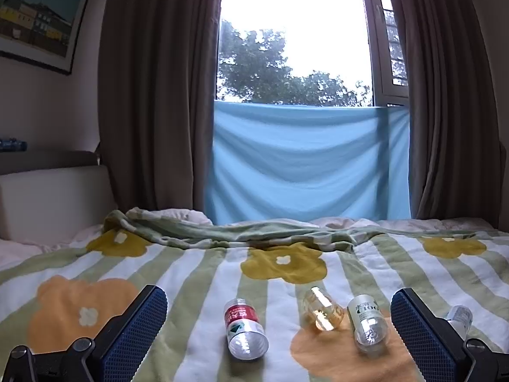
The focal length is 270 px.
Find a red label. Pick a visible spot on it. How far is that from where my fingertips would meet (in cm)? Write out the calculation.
Where the fingertips would meet: pixel (279, 282), depth ≈ 13.1 cm
Red label: pixel (241, 313), depth ≈ 44.0 cm
Forward = object depth - fingertip depth = 44.0 - 13.1 = 30.9 cm
Right of the fingertips ≈ -6.7 cm
Down from the fingertips ≈ 14.1 cm
Distance = sqrt(forward^2 + right^2 + down^2) = sqrt(30.9^2 + (-6.7)^2 + 14.1^2) = 34.6 cm
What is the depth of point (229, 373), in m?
0.353
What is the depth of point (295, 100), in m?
1.308
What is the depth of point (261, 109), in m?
1.276
